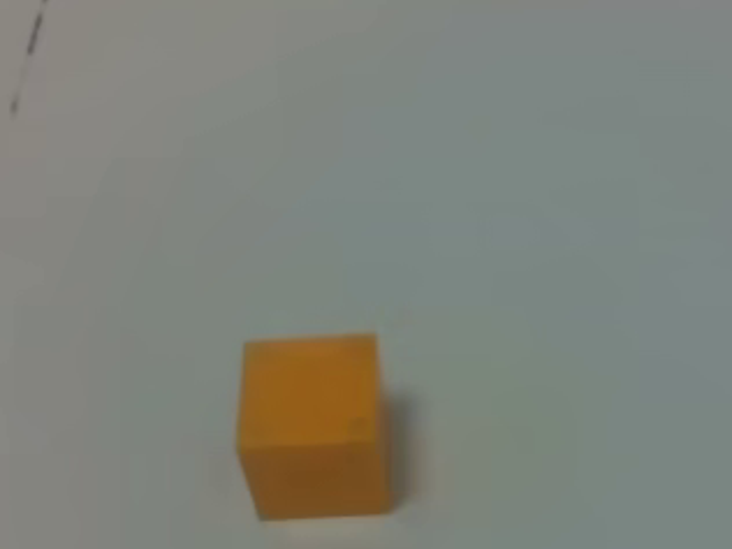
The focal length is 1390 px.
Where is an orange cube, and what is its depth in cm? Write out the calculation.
Position in the image: (313, 427)
Edges: (305, 338), (317, 518)
Apparent size = sqrt((317 - 305)**2 + (518 - 338)**2) = 180 px
Physical size ~ 5.2 cm
Depth = focal length * physical size / apparent size = 1390 * 5.2 / 180 = 40.2 cm
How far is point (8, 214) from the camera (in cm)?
49.3
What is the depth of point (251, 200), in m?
0.493
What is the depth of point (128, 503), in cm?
41.4
